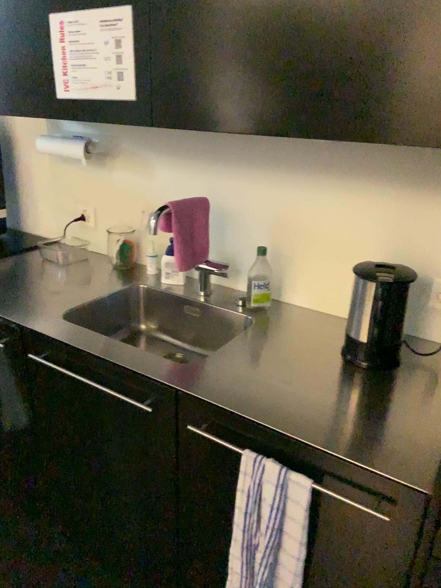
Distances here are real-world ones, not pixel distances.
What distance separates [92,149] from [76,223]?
1.09 ft

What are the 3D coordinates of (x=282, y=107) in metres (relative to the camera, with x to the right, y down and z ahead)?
(0.13, -0.38, 1.04)

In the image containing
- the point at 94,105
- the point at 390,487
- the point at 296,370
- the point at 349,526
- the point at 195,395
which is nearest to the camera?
the point at 390,487

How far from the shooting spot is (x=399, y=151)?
1247 millimetres

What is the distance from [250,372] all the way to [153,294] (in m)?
0.62

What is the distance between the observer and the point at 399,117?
3.02 ft

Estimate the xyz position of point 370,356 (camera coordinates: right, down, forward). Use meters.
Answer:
(0.36, 0.17, 1.18)

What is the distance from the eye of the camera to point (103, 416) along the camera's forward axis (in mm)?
1312

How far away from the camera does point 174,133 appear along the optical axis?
1644mm

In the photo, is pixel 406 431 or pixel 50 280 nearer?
pixel 406 431

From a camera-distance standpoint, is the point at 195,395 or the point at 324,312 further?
the point at 324,312

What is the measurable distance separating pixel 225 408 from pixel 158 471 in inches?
13.0

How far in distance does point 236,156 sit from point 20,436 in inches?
45.7

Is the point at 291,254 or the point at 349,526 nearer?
the point at 349,526

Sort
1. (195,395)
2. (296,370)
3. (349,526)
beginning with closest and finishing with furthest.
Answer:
1. (349,526)
2. (195,395)
3. (296,370)

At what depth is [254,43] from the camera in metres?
1.03

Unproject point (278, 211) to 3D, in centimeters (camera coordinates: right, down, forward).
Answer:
(18, -24, 152)

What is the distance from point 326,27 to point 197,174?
761 millimetres

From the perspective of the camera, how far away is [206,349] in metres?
1.57

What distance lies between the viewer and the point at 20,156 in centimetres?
212

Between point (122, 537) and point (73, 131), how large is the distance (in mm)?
1434

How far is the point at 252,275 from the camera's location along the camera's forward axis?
4.98ft

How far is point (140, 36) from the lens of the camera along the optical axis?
1191 millimetres
